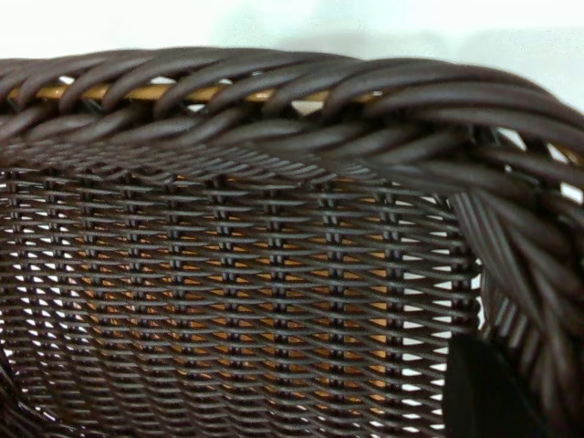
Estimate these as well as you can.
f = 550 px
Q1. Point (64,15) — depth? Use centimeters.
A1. 44.4 centimeters

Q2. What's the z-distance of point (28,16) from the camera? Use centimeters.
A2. 44.9 centimeters

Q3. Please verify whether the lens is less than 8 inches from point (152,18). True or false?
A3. false

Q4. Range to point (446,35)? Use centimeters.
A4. 35.7 centimeters

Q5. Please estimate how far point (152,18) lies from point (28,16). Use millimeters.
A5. 103 millimeters

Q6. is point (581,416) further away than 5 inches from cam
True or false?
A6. false

